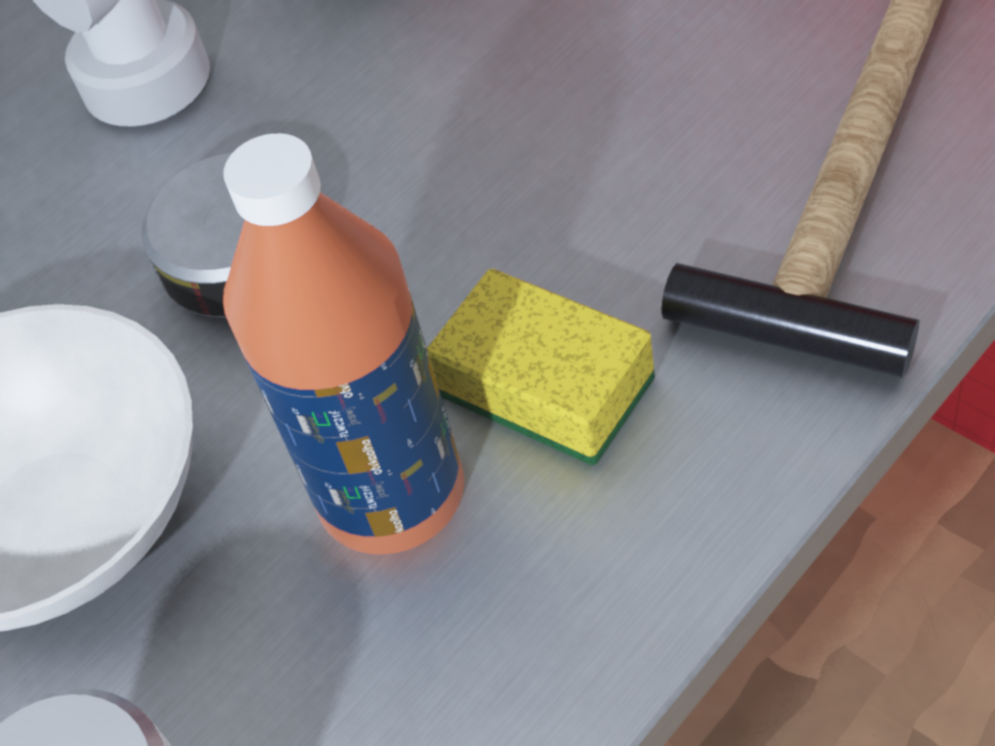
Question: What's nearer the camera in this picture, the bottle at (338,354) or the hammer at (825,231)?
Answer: the bottle

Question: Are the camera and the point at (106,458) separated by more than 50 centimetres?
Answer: yes

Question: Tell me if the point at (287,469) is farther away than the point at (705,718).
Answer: no

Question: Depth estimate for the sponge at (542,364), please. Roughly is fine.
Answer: ~65 centimetres

